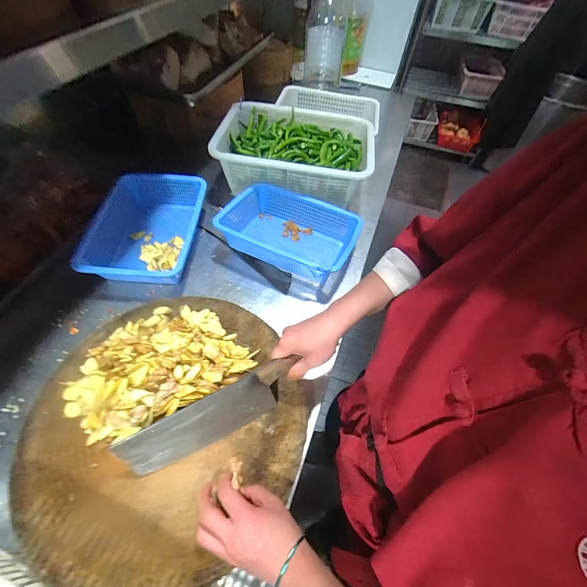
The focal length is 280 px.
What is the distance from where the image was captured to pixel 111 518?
36.3 cm

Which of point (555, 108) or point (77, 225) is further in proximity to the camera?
point (555, 108)

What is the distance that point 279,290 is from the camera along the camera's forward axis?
647 millimetres

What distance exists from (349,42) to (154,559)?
1.61m

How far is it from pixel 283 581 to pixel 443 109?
9.581 ft

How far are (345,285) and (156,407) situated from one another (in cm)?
45.0

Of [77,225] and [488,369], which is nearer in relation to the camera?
[488,369]

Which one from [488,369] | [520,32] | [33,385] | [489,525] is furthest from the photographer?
[520,32]

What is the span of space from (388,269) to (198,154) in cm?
102.2

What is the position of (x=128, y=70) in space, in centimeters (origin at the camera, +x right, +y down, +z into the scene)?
(-46.3, -62.6, 78.0)

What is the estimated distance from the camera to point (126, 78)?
31.61 inches

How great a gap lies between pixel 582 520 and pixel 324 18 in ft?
4.23

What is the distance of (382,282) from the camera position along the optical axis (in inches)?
15.54

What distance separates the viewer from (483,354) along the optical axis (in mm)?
215

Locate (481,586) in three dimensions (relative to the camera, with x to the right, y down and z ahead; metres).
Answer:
(0.124, 0.193, 0.183)

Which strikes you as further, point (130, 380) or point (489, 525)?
point (130, 380)

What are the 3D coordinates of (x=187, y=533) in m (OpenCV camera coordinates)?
(-0.136, 0.309, 0.358)

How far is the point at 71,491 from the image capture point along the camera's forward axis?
37.5 centimetres

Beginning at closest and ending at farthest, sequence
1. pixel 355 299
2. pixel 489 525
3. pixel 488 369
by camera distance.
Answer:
1. pixel 489 525
2. pixel 488 369
3. pixel 355 299

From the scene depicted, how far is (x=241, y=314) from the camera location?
53.4cm

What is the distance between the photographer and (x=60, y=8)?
53.8 cm

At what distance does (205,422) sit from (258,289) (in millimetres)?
323

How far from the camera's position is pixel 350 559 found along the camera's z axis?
0.36 metres
